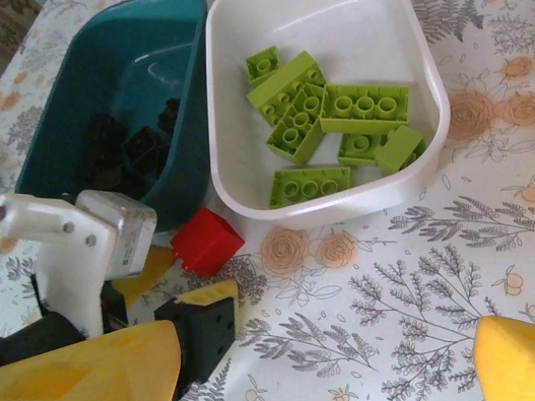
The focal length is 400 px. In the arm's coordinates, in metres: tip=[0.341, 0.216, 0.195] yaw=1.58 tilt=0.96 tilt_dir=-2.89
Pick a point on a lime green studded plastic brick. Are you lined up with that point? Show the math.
Lime green studded plastic brick: at (294, 186)
Spot straight below the gripper: (420, 371)
Offset right in the image ~ -0.078 m
Offset up in the image ~ 0.134 m
Image right, in the arm's axes = (cos(yaw), sin(yaw)) = (cos(1.58), sin(1.58)) = (-0.009, 1.000)
Image up, in the arm's axes = (-sin(yaw), cos(yaw)) = (-1.000, -0.009)
Move = offset right * image right + offset up * image up = -0.078 * (-0.009, 1.000) + 0.134 * (-1.000, -0.009) = (-0.133, -0.079) m
Goal = tip + move = (0.341, 0.216) + (-0.133, -0.079) = (0.208, 0.137) m
Length of the move = sqrt((-0.133)**2 + (-0.079)**2) = 0.155 m
Lined up (within 0.02 m)? 0.155 >= 0.02, so no
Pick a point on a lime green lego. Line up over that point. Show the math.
Lime green lego: at (272, 96)
Spot straight below the gripper: (420, 371)
Offset right in the image ~ -0.089 m
Offset up in the image ~ 0.208 m
Image right, in the arm's axes = (cos(yaw), sin(yaw)) = (cos(1.58), sin(1.58)) = (-0.009, 1.000)
Image up, in the arm's axes = (-sin(yaw), cos(yaw)) = (-1.000, -0.009)
Move = offset right * image right + offset up * image up = -0.089 * (-0.009, 1.000) + 0.208 * (-1.000, -0.009) = (-0.207, -0.091) m
Goal = tip + move = (0.341, 0.216) + (-0.207, -0.091) = (0.134, 0.125) m
Length of the move = sqrt((-0.207)**2 + (-0.091)**2) = 0.226 m
Lined up before moving (within 0.02 m)? 0.226 >= 0.02, so no
